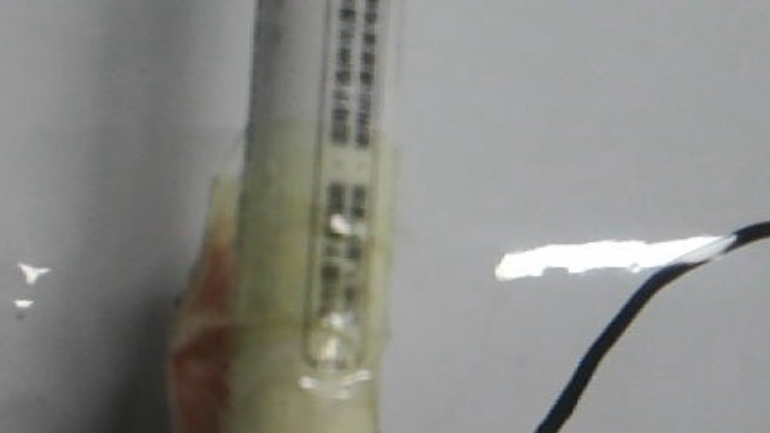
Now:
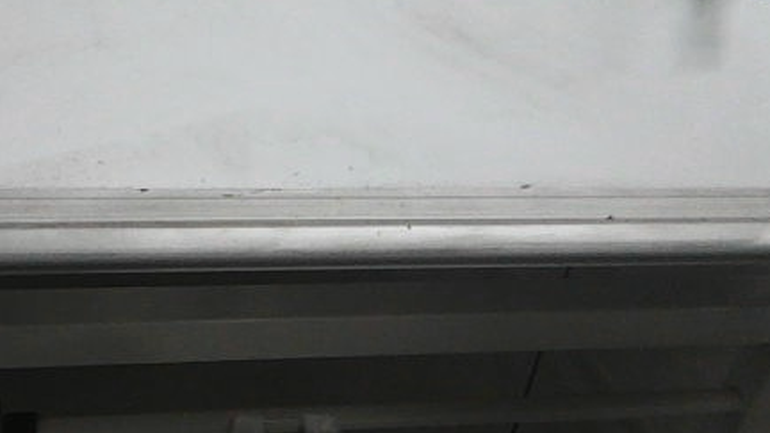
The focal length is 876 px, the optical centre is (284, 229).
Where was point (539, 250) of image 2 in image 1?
out of view
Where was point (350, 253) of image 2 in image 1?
out of view
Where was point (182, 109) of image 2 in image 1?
out of view
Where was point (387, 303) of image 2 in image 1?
out of view
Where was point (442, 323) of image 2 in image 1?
out of view
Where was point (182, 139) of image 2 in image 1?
out of view
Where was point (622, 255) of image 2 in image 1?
out of view
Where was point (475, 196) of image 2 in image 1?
out of view
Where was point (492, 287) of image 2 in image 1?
out of view
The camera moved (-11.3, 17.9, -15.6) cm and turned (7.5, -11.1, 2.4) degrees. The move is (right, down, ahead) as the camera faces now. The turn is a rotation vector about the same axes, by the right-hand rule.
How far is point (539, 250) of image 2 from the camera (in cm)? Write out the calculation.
Match in image 1: out of view, so can't triangulate
Depth: about 25.2 cm
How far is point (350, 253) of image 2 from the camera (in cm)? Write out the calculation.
Match in image 1: out of view, so can't triangulate
Depth: about 24.5 cm
